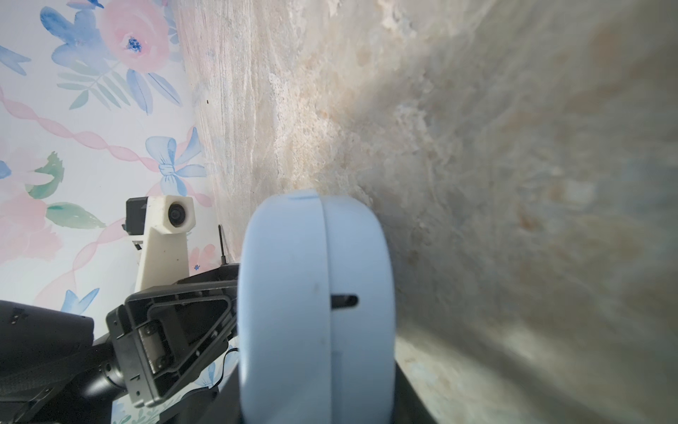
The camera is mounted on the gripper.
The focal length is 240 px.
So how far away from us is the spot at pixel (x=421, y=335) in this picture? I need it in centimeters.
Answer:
10.6 cm
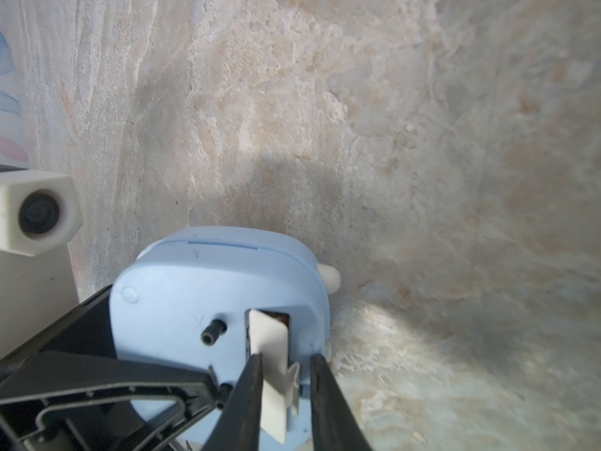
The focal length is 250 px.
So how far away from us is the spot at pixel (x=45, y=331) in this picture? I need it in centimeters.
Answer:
12.2 cm
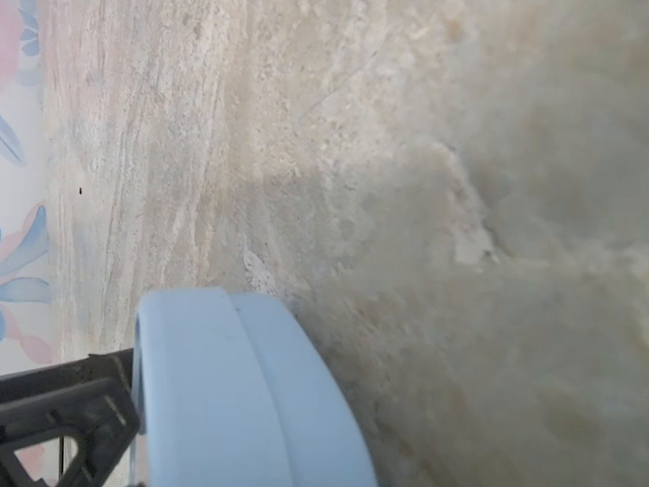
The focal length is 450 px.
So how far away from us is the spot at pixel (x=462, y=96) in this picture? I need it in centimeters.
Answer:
9.5 cm
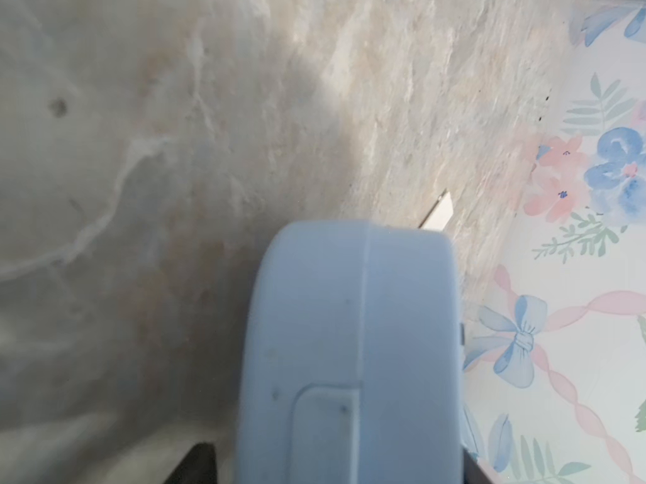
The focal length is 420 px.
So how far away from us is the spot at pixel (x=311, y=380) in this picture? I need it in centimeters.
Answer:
7.4 cm
